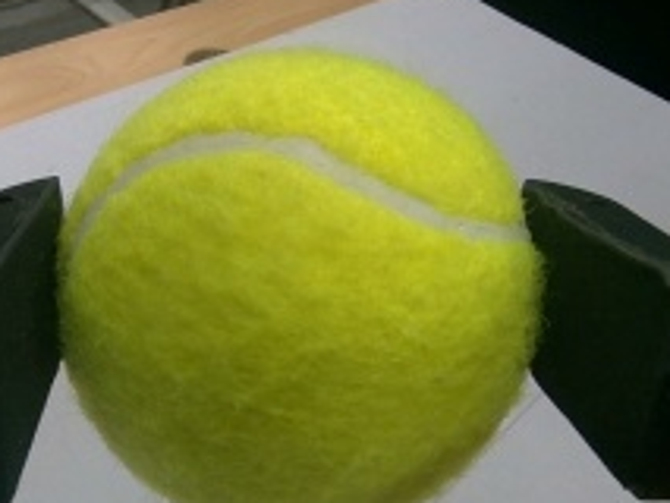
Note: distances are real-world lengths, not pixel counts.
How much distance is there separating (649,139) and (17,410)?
1.713ft

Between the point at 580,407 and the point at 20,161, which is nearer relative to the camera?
the point at 580,407

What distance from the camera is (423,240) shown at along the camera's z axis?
8.5 cm

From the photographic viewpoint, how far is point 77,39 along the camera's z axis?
500 mm

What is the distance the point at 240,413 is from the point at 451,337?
27 mm

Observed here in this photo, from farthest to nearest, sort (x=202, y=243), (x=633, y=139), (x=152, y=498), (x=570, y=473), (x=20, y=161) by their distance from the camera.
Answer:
1. (x=633, y=139)
2. (x=20, y=161)
3. (x=570, y=473)
4. (x=152, y=498)
5. (x=202, y=243)

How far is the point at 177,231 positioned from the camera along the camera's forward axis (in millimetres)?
81

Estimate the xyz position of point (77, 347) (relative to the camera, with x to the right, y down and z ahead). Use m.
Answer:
(-0.036, 0.014, 0.092)

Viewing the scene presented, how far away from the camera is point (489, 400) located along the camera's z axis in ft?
0.305

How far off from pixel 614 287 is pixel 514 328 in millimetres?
13

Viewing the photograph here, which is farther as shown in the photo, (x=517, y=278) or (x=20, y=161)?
(x=20, y=161)

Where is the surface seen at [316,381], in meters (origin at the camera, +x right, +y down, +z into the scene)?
(-0.002, 0.016, 0.081)

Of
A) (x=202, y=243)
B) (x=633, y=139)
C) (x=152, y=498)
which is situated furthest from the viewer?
(x=633, y=139)

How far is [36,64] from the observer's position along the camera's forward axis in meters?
0.466

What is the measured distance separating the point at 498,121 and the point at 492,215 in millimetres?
419

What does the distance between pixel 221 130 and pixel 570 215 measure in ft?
0.162

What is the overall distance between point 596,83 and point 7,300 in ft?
1.859

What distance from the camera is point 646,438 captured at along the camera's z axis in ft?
0.279

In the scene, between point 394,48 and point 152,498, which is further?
point 394,48

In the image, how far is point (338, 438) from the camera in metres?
0.084

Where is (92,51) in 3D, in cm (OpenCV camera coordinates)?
(-17.9, -14.8, 49.2)

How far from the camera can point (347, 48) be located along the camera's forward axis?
1.718 ft

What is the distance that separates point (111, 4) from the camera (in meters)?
1.915
